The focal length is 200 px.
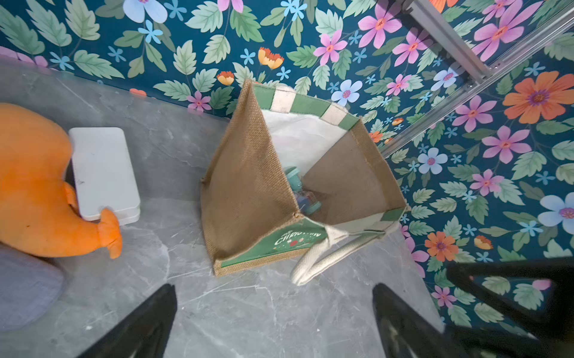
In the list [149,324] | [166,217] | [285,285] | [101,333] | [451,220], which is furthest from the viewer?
[451,220]

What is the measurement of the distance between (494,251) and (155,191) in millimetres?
870

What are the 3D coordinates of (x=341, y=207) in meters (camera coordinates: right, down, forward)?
(0.135, 0.055, 0.423)

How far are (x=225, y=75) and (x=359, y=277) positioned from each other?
56.9 centimetres

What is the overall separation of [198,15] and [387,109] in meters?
0.596

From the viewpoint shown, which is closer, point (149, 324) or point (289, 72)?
point (149, 324)

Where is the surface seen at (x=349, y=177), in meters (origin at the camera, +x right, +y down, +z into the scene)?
(0.145, -0.005, 0.403)

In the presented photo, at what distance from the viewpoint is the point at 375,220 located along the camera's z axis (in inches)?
12.14

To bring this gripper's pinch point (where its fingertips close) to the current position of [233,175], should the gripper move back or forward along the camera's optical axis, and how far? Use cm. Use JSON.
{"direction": "forward", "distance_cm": 16.6}

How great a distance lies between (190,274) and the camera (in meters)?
0.329

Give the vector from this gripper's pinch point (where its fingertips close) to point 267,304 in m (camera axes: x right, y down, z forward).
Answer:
(-0.019, 0.163, 0.272)

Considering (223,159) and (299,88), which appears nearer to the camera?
(223,159)

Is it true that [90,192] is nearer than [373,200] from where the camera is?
Yes

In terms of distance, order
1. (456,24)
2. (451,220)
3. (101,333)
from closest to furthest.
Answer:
(101,333) < (456,24) < (451,220)

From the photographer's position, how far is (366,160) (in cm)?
37.0

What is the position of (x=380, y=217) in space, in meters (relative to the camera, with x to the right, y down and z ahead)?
(0.160, 0.055, 0.312)

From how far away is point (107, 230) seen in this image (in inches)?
10.39

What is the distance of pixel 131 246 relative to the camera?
308mm

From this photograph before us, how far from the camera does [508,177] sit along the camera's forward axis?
1.789 feet

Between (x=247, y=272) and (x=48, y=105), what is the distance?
0.441 metres

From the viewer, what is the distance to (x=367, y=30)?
1.473 feet

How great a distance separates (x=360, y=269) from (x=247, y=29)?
0.586 metres

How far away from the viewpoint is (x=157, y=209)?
351 mm

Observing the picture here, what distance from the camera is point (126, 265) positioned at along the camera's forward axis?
0.964 ft

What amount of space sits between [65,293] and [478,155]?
95.9cm

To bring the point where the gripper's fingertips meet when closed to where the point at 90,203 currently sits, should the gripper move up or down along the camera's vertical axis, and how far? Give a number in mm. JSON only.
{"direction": "up", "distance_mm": 22}

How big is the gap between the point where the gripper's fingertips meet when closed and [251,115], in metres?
0.188
